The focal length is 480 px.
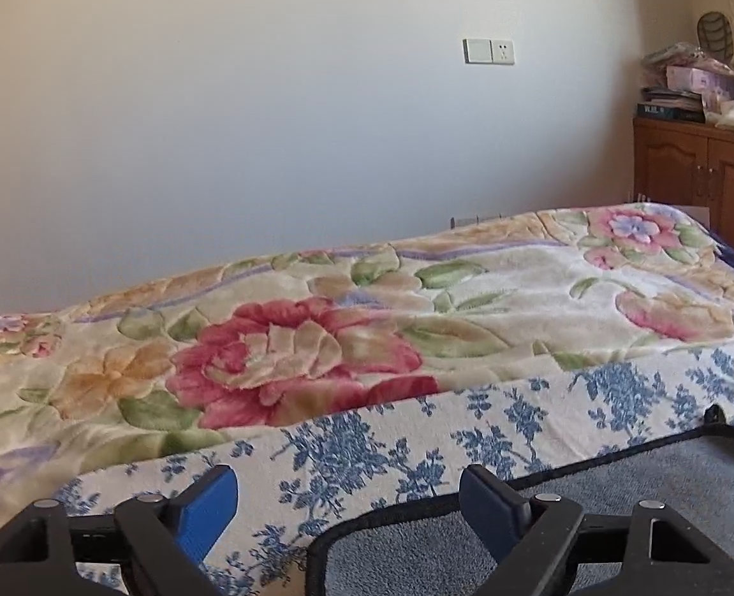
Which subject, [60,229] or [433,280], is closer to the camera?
[433,280]

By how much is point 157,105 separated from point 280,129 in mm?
357

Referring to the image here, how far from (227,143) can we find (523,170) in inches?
34.52

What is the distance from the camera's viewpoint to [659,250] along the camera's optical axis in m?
0.625

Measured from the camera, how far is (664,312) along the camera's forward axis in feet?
1.453

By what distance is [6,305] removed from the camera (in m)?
1.241

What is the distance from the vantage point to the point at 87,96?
43.04 inches

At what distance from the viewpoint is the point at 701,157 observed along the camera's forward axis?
1.098m

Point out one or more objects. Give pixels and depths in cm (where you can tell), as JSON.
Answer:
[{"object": "white wall", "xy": [284, 114], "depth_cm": 123.0}, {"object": "floral blanket", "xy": [296, 343], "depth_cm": 47.0}, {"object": "grey-blue towel", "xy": [634, 496]}]

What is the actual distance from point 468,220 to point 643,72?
2.837ft

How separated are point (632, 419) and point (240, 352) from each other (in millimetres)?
359

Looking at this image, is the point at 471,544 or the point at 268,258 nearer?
the point at 471,544

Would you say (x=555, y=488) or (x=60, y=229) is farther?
(x=60, y=229)

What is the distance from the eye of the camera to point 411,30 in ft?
3.931

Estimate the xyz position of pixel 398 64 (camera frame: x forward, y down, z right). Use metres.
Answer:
(1.229, -0.667, 0.091)

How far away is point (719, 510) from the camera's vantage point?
7.10 inches

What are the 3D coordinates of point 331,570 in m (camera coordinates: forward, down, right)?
(0.185, 0.119, -0.015)

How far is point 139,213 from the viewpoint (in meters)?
1.247
